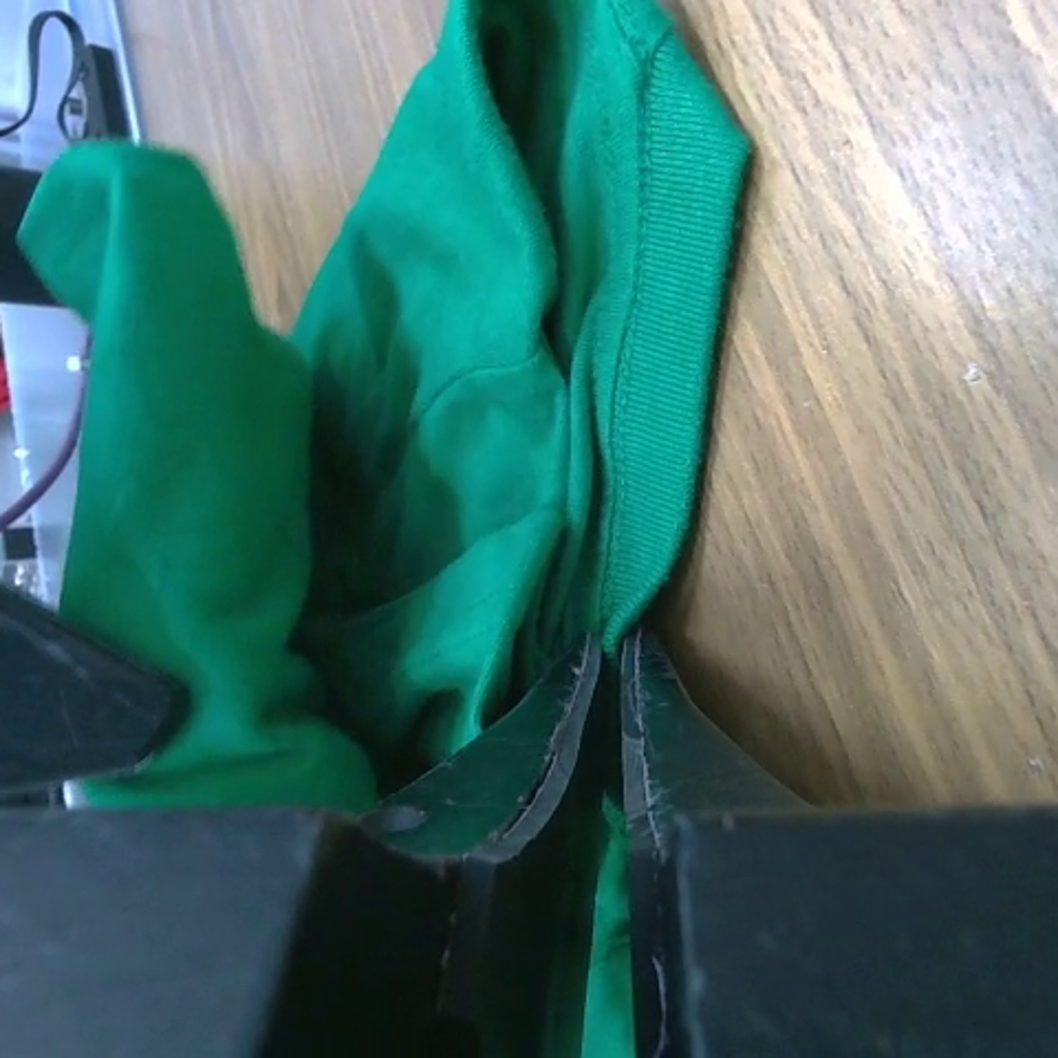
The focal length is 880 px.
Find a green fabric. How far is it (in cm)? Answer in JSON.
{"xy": [355, 523], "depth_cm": 19.8}
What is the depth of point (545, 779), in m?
0.096
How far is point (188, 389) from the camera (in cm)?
14.9
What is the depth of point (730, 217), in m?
0.125
